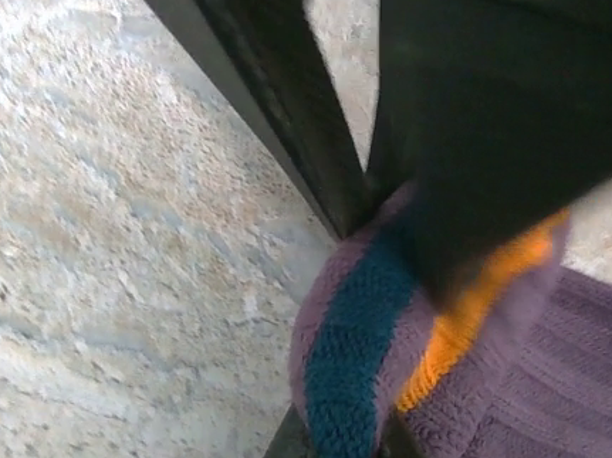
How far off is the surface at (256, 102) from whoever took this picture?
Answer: 3.0 inches
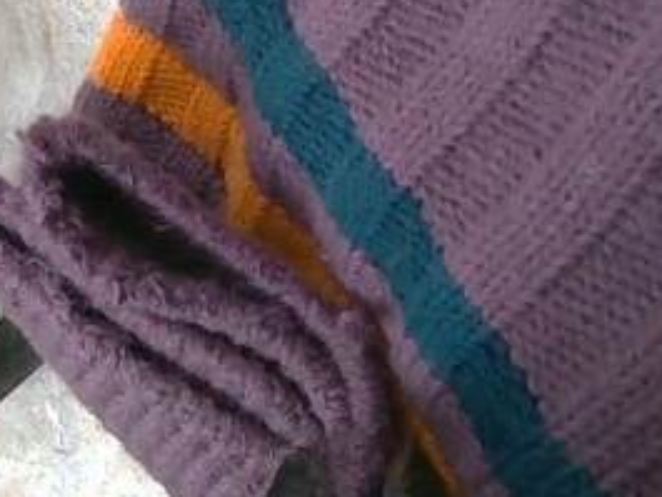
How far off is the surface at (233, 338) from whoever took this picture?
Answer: 3.7 inches
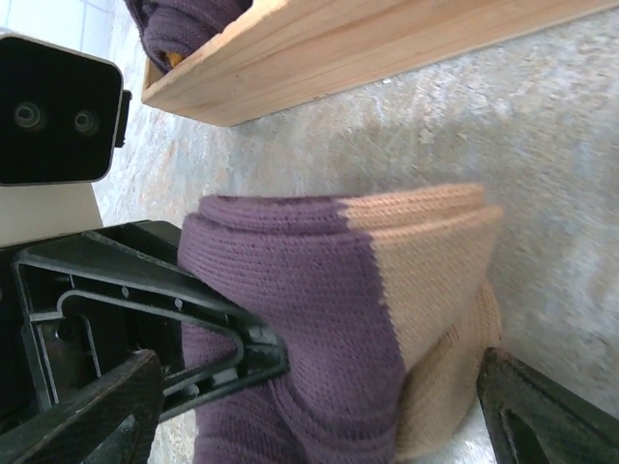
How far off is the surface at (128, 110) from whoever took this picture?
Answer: 5.6 inches
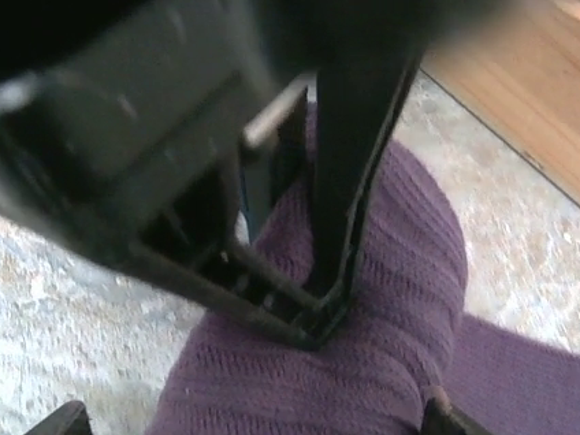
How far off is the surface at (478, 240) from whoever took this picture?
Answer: 7.0 inches
